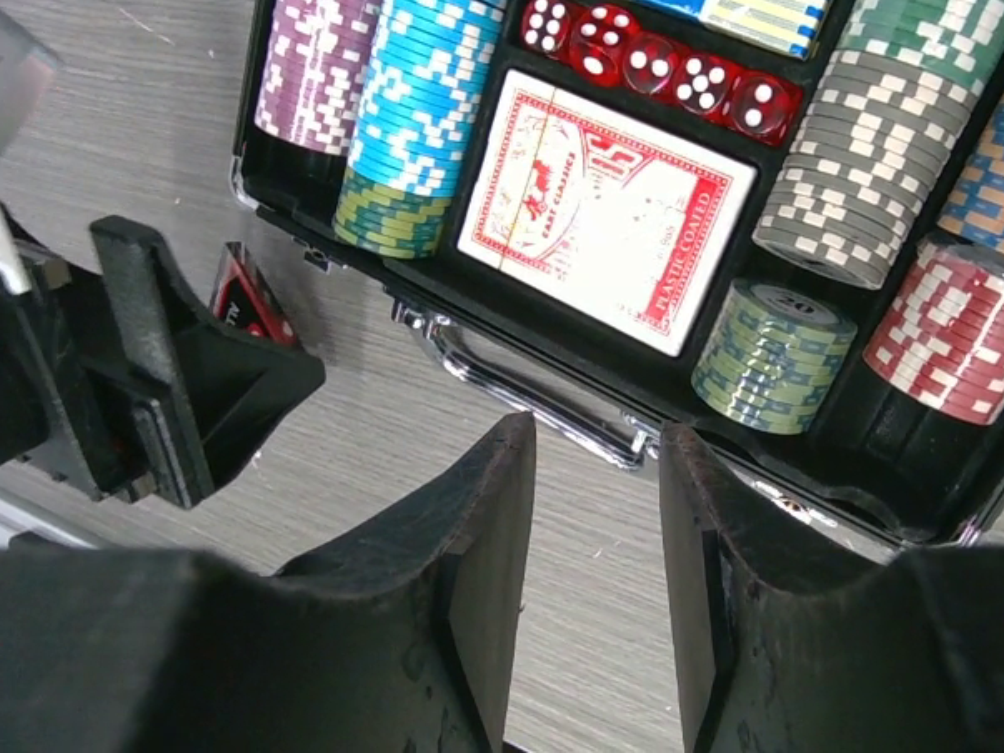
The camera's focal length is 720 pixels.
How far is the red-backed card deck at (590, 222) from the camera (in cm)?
23.8
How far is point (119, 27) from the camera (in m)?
0.335
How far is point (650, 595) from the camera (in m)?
0.293
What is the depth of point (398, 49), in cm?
22.7
